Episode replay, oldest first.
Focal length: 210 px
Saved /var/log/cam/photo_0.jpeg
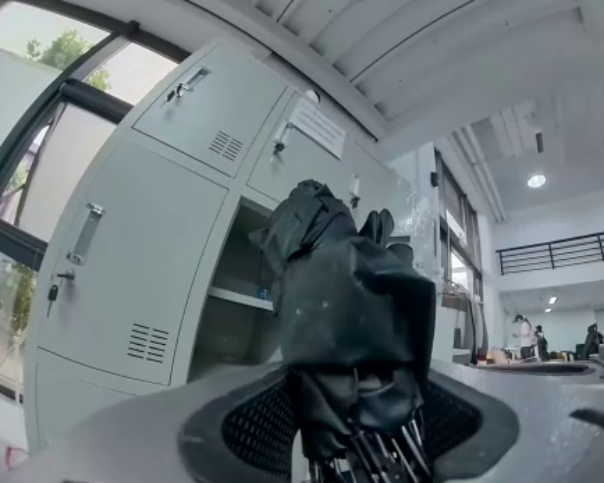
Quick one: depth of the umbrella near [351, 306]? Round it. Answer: 8 cm
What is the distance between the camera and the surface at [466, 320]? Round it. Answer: 163 cm
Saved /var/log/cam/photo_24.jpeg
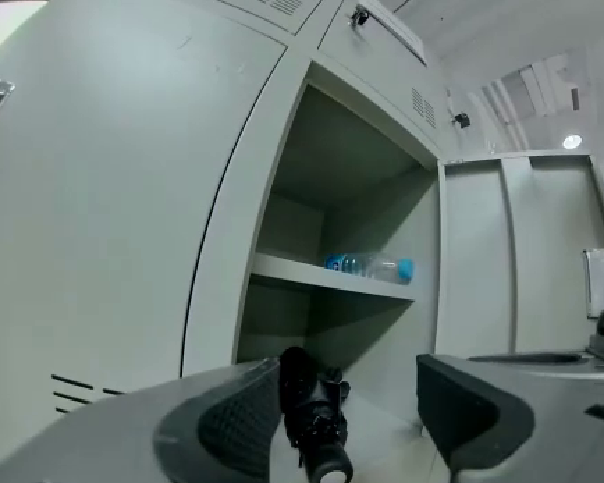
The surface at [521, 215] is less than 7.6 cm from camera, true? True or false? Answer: false
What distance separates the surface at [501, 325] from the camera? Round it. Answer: 17 cm
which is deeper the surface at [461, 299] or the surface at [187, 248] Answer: the surface at [461, 299]
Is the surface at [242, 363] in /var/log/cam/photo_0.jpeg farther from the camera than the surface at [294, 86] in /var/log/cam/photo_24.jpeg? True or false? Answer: true
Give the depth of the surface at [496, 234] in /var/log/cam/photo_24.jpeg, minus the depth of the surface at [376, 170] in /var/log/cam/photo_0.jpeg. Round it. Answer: -61 cm
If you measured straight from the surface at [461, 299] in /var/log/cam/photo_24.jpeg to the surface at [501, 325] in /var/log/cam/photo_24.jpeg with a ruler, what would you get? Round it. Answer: 6 cm
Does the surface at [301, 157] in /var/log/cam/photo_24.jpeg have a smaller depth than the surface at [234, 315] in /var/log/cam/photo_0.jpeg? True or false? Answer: true
